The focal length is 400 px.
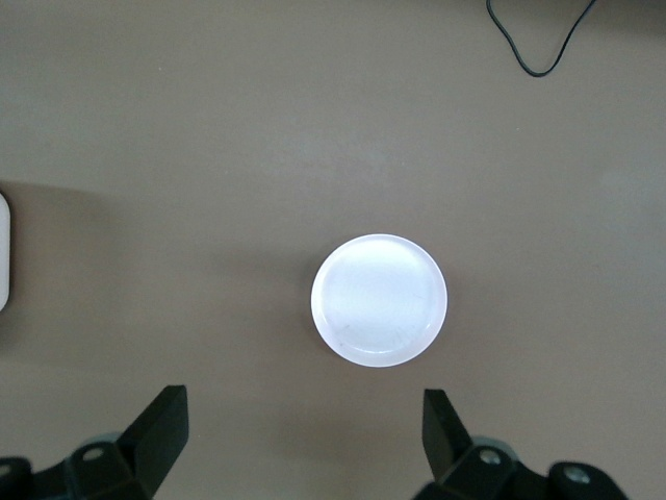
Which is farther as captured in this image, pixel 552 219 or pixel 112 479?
pixel 552 219

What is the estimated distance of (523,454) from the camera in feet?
1.93

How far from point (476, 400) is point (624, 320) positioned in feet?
0.78

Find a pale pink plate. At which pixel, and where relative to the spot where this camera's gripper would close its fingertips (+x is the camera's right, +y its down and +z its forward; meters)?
(381, 300), offset (0.075, 0.008, 0.401)

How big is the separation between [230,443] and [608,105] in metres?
0.71

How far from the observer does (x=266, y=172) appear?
55.2 cm

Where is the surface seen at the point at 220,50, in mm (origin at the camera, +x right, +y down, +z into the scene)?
(-155, -269, 536)

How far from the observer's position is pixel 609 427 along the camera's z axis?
58.1 cm

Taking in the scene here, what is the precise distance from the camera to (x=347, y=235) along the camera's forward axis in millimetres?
559

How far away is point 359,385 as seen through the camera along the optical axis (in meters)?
0.58

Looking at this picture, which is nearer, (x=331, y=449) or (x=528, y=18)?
(x=528, y=18)

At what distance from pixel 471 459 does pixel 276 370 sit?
507 mm

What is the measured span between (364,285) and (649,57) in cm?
48.1

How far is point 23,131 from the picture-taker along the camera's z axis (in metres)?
0.55

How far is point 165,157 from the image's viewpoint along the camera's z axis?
0.55 m

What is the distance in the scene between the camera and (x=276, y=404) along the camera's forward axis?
58.8 cm

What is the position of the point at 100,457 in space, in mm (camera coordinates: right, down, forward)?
(-61, 54, 104)

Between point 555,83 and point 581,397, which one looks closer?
point 555,83
